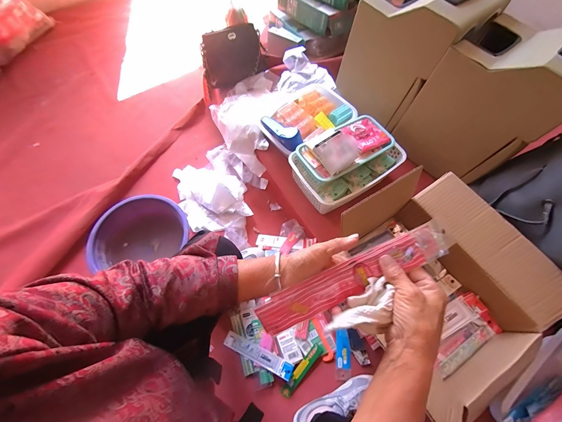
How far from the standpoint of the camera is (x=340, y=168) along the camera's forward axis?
24.52 inches

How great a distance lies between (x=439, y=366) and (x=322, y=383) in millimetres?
304

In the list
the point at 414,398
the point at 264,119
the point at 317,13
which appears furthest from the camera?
the point at 317,13

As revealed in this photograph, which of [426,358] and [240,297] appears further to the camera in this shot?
[240,297]

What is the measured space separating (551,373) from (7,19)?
7.445 ft

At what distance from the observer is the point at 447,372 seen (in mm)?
520

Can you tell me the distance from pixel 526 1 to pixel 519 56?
3.698 ft

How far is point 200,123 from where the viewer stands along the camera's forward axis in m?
1.113

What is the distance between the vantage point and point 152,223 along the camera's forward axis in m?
0.799

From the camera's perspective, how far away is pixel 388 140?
27.05 inches

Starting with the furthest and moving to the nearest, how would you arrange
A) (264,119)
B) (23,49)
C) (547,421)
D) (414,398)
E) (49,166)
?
(23,49), (49,166), (264,119), (547,421), (414,398)

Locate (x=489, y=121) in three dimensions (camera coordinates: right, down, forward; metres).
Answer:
(0.497, -0.212, 0.586)

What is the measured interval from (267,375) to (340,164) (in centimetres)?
60.7

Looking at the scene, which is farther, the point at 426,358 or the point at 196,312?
the point at 196,312

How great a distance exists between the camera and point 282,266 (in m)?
0.328

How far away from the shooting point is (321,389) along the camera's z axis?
671mm

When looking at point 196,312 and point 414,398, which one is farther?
point 196,312

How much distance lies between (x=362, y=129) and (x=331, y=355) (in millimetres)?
649

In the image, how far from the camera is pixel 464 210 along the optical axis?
55.6 centimetres

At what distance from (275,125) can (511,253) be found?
0.642 m

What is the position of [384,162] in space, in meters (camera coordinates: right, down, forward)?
(0.309, -0.144, 0.736)

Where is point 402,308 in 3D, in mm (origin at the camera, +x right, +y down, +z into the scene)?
(136, 110, 275)

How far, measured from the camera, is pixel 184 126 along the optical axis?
1.103 m
